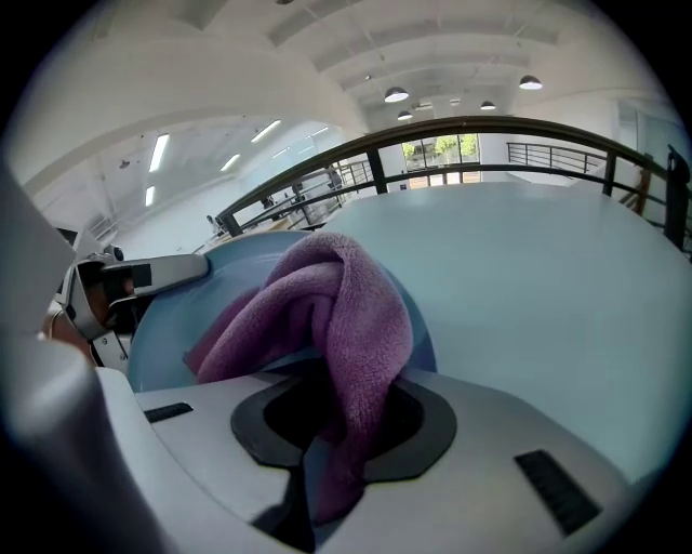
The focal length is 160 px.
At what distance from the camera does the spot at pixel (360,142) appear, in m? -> 0.639
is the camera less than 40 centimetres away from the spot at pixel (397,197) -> nope
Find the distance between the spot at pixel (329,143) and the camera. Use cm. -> 420.6
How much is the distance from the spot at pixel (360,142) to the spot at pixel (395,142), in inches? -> 6.4
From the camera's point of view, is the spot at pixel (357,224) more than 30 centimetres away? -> yep
